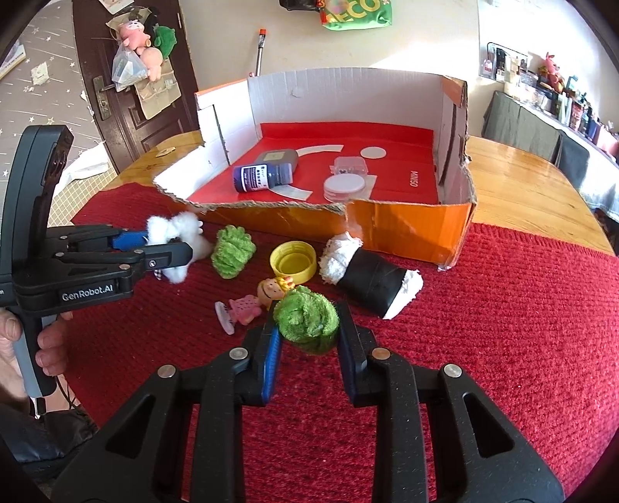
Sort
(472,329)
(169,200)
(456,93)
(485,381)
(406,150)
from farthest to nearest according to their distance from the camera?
(406,150), (169,200), (456,93), (472,329), (485,381)

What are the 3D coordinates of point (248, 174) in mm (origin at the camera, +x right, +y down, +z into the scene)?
(-58, -74, 218)

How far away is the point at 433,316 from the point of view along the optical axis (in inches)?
4.90

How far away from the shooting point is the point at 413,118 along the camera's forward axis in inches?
9.71

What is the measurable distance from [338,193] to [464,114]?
126 mm

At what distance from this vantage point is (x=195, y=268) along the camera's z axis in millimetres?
173

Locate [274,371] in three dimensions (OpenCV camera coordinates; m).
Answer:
(-0.012, 0.042, 0.076)

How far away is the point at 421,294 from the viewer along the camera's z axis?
5.36 inches

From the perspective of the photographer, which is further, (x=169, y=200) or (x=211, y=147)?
(x=211, y=147)

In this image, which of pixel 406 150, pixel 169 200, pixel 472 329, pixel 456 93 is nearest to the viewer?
pixel 472 329

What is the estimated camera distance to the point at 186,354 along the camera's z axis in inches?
4.83

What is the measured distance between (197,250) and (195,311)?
0.048m

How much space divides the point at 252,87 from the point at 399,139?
222mm

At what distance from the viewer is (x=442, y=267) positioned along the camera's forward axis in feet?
0.478

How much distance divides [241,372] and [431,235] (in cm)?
12.0

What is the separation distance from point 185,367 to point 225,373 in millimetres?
76

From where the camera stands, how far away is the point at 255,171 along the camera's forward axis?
21.7 cm

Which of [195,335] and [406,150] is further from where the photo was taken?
[406,150]

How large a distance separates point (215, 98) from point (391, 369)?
32.0cm

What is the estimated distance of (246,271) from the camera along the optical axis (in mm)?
166

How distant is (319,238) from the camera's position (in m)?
0.169

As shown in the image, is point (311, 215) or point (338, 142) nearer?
point (311, 215)

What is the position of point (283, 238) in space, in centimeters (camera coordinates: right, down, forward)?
(-2.0, -1.0, 18.5)
